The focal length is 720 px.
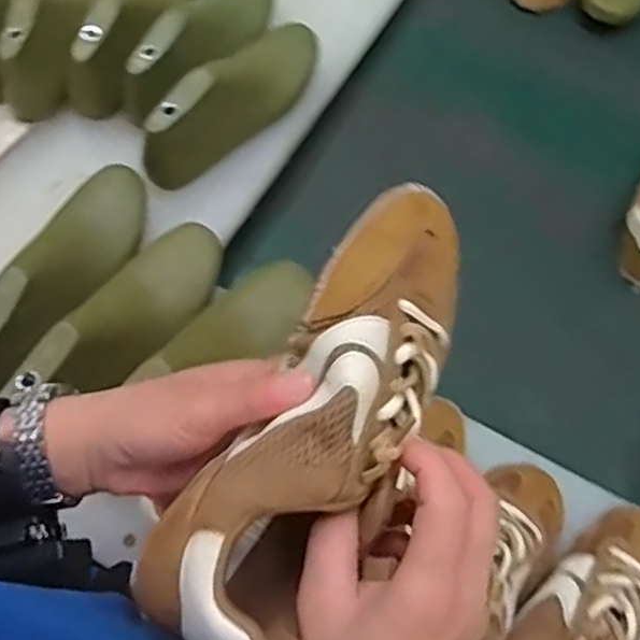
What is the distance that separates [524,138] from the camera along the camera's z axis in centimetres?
82.1

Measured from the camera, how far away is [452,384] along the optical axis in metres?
0.698

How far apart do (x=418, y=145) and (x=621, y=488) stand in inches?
15.85

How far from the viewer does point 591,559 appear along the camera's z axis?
508 millimetres

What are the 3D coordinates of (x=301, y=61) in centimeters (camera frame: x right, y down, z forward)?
(-1.9, -26.0, 72.0)

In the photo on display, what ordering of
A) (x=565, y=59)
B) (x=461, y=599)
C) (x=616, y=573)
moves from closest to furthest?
(x=461, y=599)
(x=616, y=573)
(x=565, y=59)

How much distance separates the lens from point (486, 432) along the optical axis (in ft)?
2.174

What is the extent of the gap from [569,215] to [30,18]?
56.3 centimetres

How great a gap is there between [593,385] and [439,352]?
1.271ft

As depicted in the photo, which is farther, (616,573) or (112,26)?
(112,26)

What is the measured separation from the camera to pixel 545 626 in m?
0.485

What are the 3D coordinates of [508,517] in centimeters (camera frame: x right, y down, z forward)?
(12.9, 13.7, 51.2)

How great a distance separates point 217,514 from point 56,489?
9.4 cm

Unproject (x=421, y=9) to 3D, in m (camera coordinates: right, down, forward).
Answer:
(0.120, -0.376, 0.875)

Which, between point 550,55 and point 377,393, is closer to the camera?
point 377,393

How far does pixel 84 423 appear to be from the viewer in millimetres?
321

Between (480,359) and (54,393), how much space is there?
458mm

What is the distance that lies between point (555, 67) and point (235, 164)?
16.73 inches

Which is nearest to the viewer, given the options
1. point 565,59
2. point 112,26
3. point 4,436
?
point 4,436

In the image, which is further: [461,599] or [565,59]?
[565,59]

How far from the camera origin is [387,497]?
0.294 meters

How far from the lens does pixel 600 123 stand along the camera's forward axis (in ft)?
2.723

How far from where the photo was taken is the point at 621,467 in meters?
0.636
